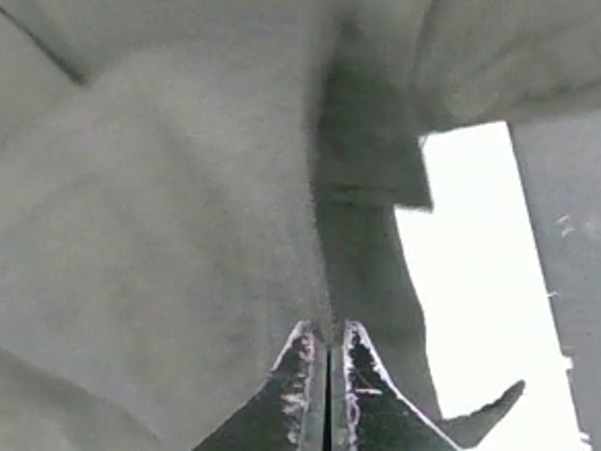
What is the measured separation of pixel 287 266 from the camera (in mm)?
243

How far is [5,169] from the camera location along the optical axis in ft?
0.89

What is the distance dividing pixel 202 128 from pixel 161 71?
2.1 cm

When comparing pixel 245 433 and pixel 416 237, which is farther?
pixel 416 237

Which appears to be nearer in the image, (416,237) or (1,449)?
(416,237)

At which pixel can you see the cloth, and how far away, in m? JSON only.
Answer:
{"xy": [85, 11], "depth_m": 0.244}

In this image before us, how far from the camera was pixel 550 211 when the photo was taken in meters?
0.22

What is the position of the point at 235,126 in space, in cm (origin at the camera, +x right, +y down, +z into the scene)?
(-1.8, -2.8, 23.0)

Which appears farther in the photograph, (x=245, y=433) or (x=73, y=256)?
(x=73, y=256)

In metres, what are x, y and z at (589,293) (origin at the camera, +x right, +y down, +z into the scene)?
(0.082, 0.019, 0.224)

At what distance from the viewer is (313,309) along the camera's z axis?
244mm

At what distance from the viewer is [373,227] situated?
0.24 metres

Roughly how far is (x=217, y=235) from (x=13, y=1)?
95 millimetres

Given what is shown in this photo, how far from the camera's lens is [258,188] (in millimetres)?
236

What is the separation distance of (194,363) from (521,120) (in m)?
0.13

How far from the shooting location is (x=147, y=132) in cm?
24.6

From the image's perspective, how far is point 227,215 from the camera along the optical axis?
24.5cm

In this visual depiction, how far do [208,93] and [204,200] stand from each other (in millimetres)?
34
